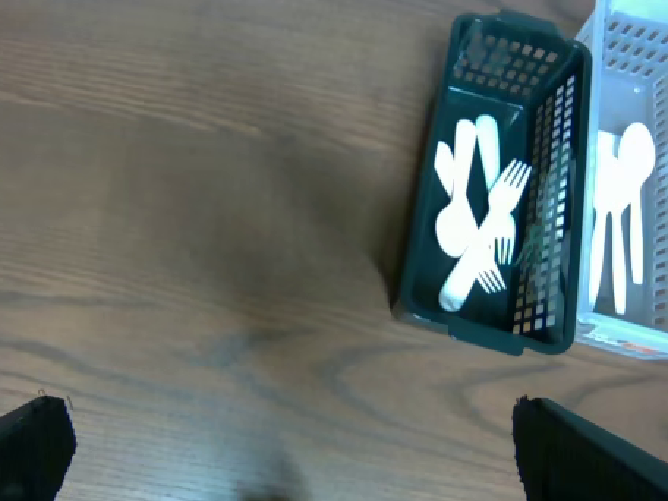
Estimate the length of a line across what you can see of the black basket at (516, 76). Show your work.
Actual size: about 12.9 cm
Edge pixels: (421, 165), (584, 197)
Apparent size = sqrt((584 - 421)^2 + (197 - 165)^2) = 166 px
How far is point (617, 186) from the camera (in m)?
0.459
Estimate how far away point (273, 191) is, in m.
0.455
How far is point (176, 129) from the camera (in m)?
0.471
